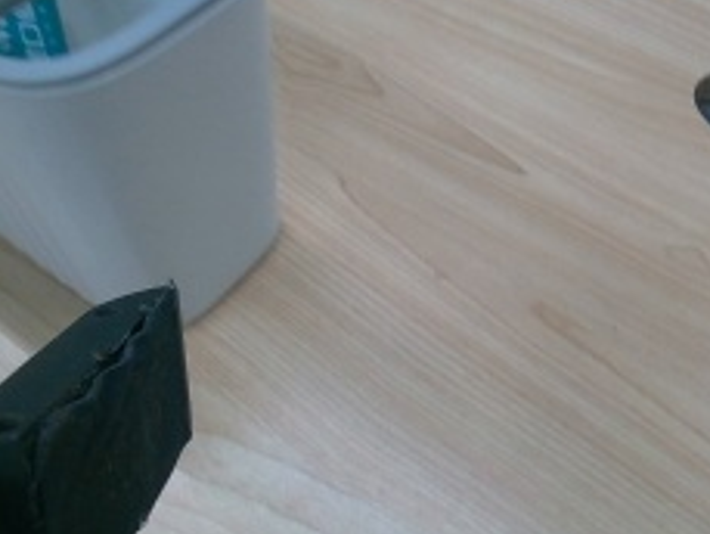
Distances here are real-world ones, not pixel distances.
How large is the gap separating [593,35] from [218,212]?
221 mm

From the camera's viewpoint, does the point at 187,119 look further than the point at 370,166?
No

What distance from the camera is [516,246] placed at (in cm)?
25.3

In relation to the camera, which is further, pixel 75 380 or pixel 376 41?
pixel 376 41

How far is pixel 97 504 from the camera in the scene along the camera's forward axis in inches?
2.89

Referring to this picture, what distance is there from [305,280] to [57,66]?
124mm

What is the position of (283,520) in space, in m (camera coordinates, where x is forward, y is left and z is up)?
(0.198, 0.020, -0.074)

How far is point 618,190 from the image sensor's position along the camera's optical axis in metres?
0.269

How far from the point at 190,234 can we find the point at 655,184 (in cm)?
18.9

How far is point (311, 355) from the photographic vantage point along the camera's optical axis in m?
0.227

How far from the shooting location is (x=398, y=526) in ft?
0.646

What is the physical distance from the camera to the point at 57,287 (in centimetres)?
24.2

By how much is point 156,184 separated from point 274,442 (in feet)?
0.288

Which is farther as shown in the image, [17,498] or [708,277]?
[708,277]

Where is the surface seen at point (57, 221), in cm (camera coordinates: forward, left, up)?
(17.8, 7.6, 1.1)

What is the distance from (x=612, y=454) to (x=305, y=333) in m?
0.108

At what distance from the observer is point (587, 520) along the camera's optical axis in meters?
0.198

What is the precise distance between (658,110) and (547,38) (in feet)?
0.210

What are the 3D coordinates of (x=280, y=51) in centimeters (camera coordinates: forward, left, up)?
(30.9, 3.3, 9.8)

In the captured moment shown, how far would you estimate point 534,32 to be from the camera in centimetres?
32.3

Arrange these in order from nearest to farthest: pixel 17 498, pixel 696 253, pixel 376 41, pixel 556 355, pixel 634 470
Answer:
1. pixel 17 498
2. pixel 634 470
3. pixel 556 355
4. pixel 696 253
5. pixel 376 41

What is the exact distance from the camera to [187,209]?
187 millimetres

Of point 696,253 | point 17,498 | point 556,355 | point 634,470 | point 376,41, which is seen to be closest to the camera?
point 17,498
